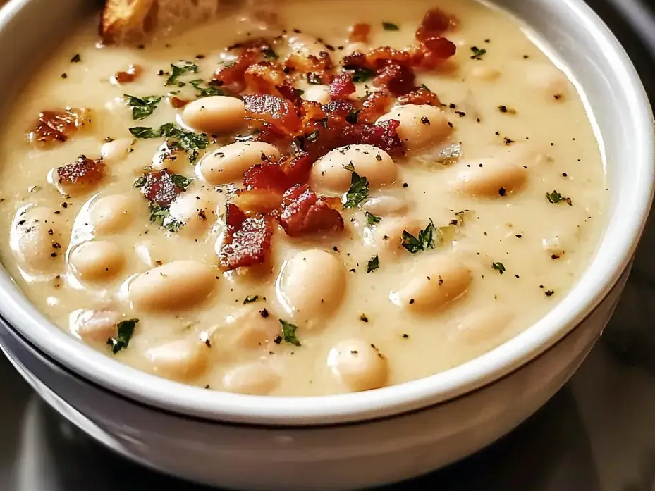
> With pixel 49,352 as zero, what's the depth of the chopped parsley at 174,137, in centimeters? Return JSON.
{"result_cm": 6}
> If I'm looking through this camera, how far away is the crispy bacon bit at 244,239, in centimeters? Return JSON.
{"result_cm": 28}
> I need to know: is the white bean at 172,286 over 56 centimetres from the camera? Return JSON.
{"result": false}
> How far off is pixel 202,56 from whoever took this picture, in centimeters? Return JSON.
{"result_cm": 34}
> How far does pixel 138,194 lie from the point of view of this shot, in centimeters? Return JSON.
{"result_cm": 30}
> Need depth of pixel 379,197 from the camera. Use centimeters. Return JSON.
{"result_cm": 30}
